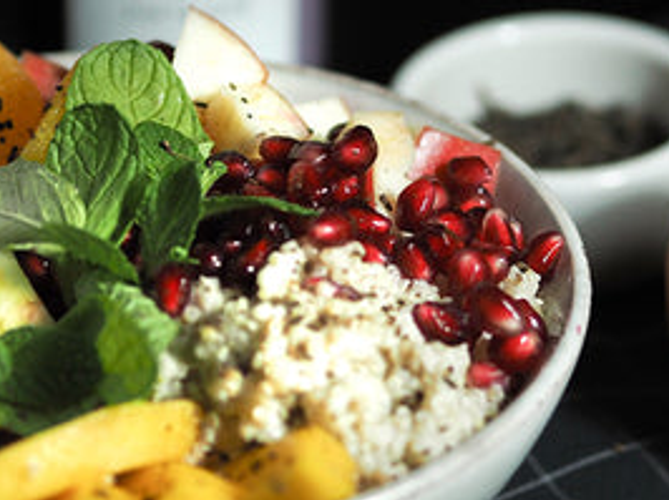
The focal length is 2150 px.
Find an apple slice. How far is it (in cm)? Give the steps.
Location: (250, 116)
Edge pixels: (199, 116), (303, 119)
Apparent span = sqrt((303 - 199)^2 + (119 - 116)^2) = 104 px
True span: about 2.1 cm
Distance from the camera = focal length * true span / apparent span = 2150 * 2.1 / 104 = 43.4 cm
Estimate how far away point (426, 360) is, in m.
0.385
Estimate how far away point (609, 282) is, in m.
0.537
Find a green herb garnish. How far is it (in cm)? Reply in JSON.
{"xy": [79, 232], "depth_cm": 38.9}
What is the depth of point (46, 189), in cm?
40.4
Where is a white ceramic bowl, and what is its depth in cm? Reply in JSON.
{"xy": [589, 81], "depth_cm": 59.7}
